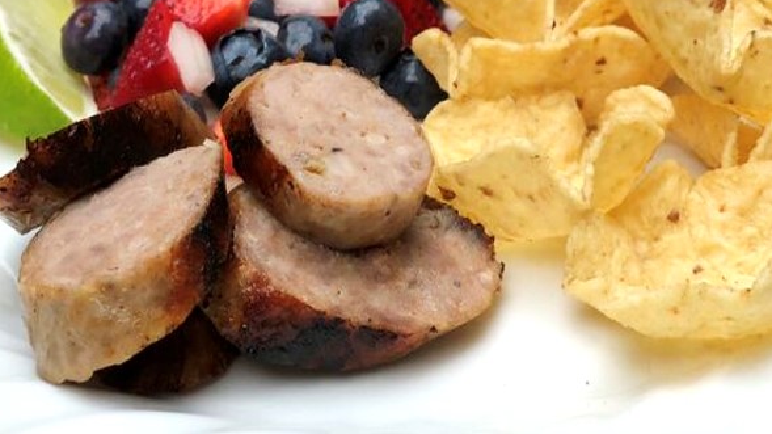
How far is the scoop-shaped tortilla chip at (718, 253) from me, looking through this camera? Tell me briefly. Close to 30.2 centimeters.
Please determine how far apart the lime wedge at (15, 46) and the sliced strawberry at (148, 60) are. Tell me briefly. Around 2.3 centimeters.
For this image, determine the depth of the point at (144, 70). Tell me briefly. I'd estimate 33.9 centimeters.
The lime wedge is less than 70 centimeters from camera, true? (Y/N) Y.
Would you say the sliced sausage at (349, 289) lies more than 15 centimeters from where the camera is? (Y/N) Y.
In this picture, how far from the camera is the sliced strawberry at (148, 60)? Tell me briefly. The camera is 34.0 centimeters from the sliced strawberry at (148, 60).
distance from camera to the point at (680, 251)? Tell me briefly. Its depth is about 30.4 centimeters.
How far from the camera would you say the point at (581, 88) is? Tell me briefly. Looks like 32.6 centimeters.
